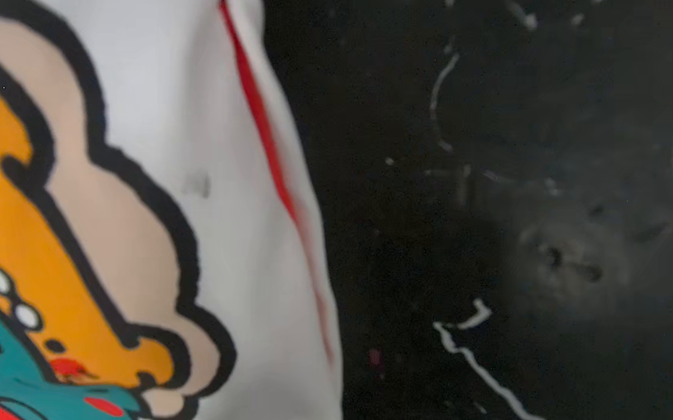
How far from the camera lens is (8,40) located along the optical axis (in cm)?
5.7

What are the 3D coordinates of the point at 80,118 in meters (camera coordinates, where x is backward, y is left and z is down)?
(-0.061, 0.042, -0.014)

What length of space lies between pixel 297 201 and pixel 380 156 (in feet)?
0.056

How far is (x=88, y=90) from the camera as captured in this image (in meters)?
0.060

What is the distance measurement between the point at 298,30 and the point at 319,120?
0.58 inches

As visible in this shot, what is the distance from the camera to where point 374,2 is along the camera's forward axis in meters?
0.072

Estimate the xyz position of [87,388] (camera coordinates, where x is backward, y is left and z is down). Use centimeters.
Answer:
(-8.2, 5.8, 3.9)

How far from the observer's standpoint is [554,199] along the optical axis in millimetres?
75

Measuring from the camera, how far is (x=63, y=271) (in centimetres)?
7.1

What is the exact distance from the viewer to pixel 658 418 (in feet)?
0.268

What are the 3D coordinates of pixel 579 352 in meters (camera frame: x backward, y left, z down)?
(-0.081, -0.044, 0.025)

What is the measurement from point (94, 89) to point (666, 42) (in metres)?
0.084

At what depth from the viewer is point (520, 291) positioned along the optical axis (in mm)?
80

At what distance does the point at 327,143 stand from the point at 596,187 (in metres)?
0.045

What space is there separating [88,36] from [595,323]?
0.317ft

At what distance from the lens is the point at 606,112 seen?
7.1 centimetres

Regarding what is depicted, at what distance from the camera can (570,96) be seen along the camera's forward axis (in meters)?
0.071

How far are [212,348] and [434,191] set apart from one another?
0.051 meters
